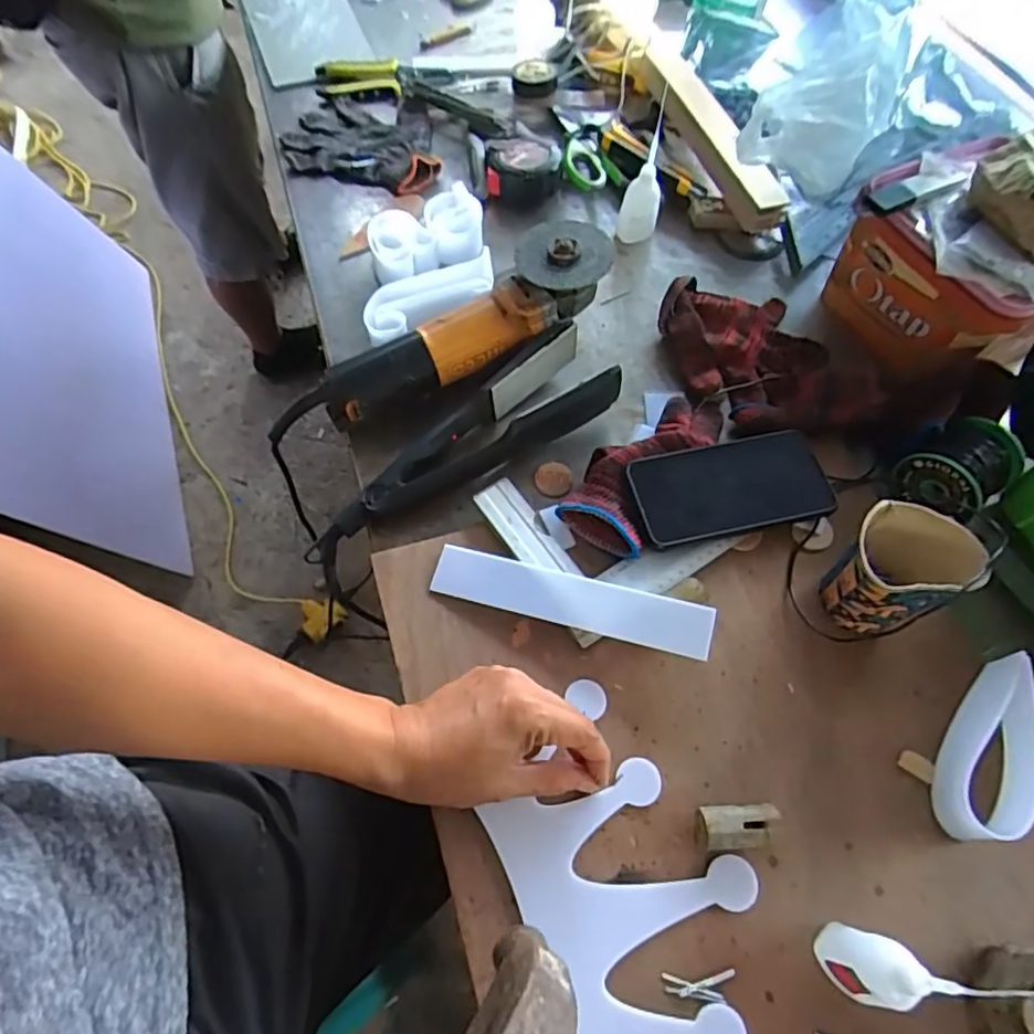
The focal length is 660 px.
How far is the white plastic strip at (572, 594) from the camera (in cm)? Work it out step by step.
Edges: (436, 569), (712, 636)
True size: about 21.4 cm
Size in pixels = sqrt((712 - 436)^2 + (636 - 569)^2) = 284 px
Distance from the camera = focal length * true size / size in pixels = 660 * 21.4 / 284 = 49.7 cm
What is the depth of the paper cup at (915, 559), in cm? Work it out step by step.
Edges: (824, 609), (974, 533)
True size: about 12.2 cm
Size in pixels = sqrt((974 - 824)^2 + (609 - 533)^2) = 168 px
Distance from the camera = focal length * true size / size in pixels = 660 * 12.2 / 168 = 47.9 cm
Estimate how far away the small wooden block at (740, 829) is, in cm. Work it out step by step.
Edges: (699, 822), (781, 818)
True size: about 5.4 cm
Size in pixels = sqrt((781 - 699)^2 + (822 - 818)^2) = 82 px
Distance from the camera = focal length * true size / size in pixels = 660 * 5.4 / 82 = 43.5 cm
